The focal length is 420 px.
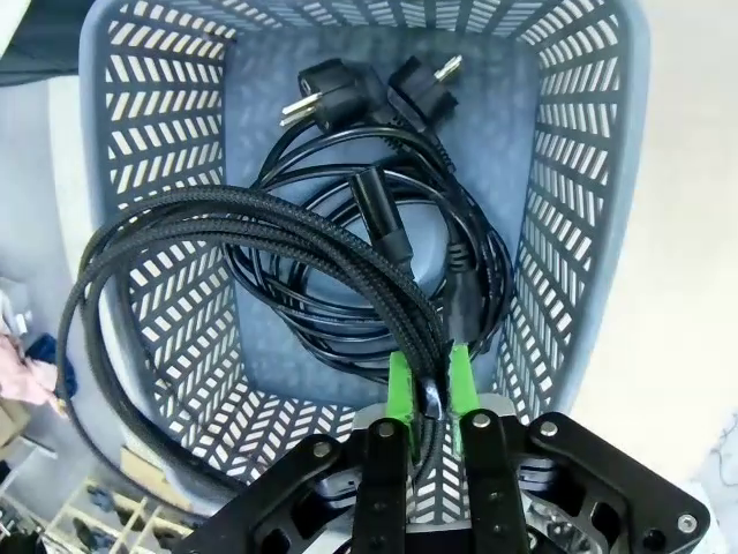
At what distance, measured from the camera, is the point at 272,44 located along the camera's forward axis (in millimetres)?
232

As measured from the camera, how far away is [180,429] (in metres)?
0.250

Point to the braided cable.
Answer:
(231, 214)

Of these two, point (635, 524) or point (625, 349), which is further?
point (625, 349)

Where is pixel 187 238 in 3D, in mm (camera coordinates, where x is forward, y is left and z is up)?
(136, 64, 16)

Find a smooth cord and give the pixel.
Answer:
(328, 172)

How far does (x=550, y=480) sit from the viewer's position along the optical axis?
0.095 metres

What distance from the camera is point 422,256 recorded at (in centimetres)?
27.7

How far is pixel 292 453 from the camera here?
101 millimetres

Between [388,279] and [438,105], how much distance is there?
119 mm

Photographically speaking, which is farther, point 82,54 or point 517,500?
point 82,54

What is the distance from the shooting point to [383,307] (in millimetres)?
138

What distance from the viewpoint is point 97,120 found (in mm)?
149

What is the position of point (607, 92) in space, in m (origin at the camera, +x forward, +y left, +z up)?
(0.130, -0.090, 0.072)

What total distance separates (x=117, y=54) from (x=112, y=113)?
0.029 meters

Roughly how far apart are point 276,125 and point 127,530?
288.7 cm

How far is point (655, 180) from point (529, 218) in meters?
0.103

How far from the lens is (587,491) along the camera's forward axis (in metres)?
0.083

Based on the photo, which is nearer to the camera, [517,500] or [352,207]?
[517,500]
